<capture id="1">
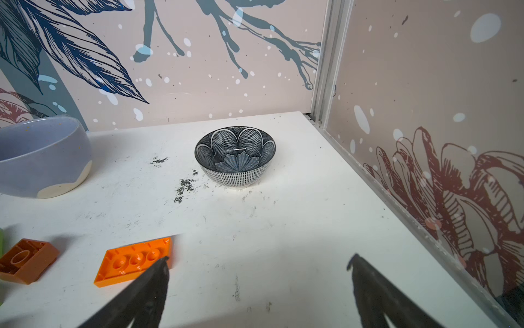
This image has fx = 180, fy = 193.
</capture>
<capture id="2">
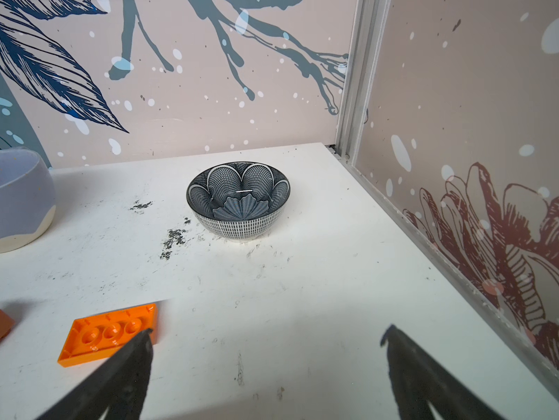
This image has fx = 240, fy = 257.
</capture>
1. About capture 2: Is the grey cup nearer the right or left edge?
Left.
